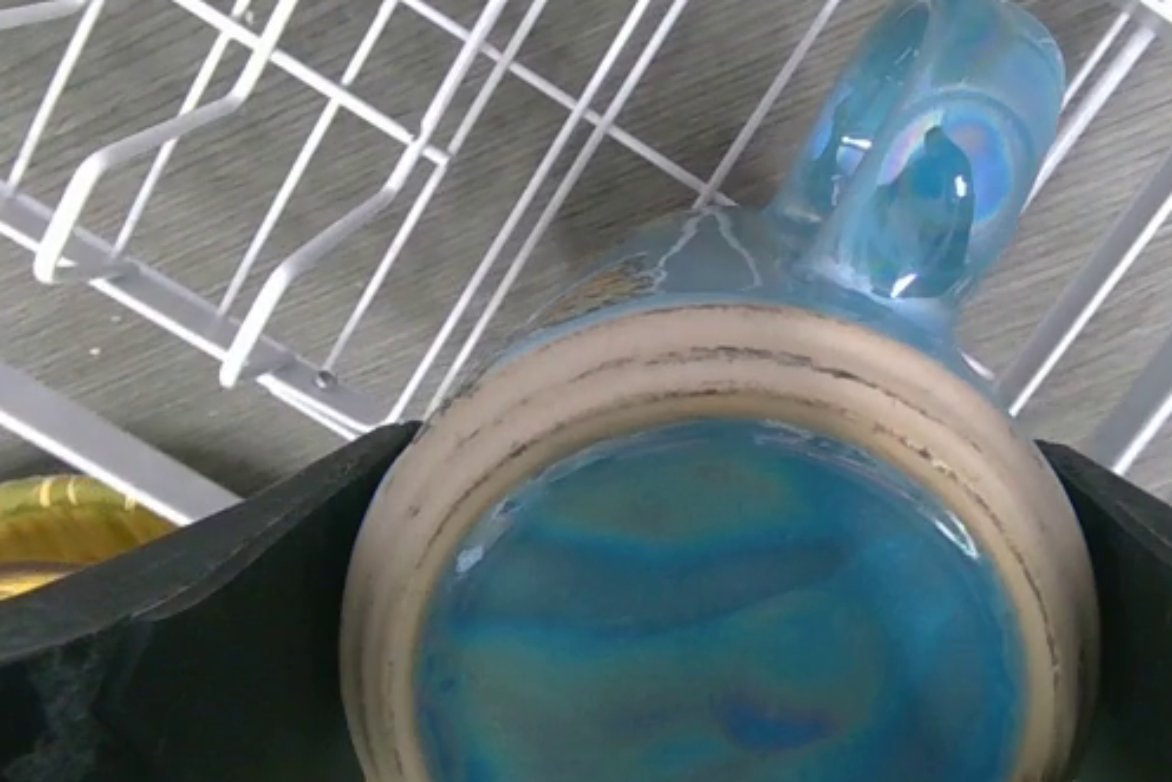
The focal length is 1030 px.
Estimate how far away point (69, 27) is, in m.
0.261
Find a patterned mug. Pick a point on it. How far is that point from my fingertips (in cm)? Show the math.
Where the fingertips would meet: at (719, 461), depth ≈ 14.9 cm
Patterned mug: at (724, 601), depth ≈ 10.0 cm
Forward = object depth - fingertip depth = 10.0 - 14.9 = -4.9 cm
Right of the fingertips ≈ 0.1 cm
Down from the fingertips ≈ 0.8 cm
Distance = √(forward² + right² + down²) = √((-4.9)² + 0.1² + 0.8²) = 5.0 cm
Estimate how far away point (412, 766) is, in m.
0.101
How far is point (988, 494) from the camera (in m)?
0.098
